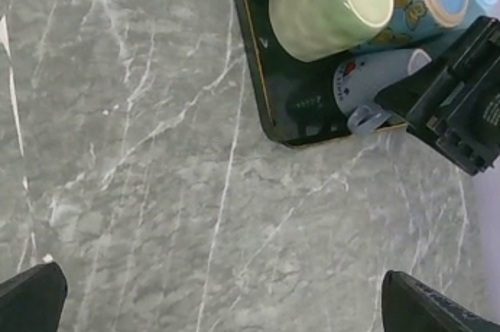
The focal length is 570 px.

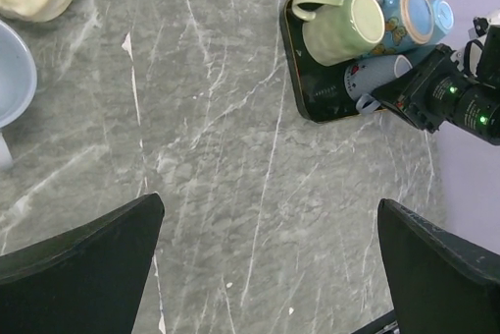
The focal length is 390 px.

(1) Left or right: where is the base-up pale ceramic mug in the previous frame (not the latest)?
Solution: right
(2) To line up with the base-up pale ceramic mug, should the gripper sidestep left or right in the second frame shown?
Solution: left
